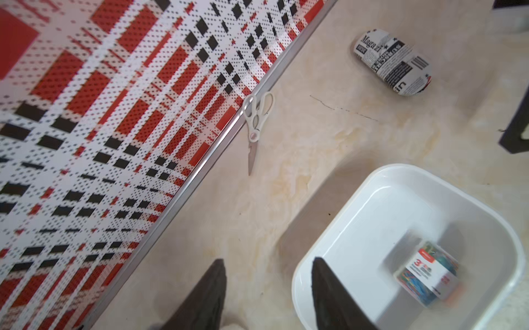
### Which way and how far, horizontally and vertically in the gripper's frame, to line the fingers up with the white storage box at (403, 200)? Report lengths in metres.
right by 0.209 metres, then down by 0.089 metres

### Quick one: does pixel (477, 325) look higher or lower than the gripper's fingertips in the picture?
lower

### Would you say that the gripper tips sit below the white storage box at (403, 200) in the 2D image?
yes

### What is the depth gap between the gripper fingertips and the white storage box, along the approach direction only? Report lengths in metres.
0.169 metres

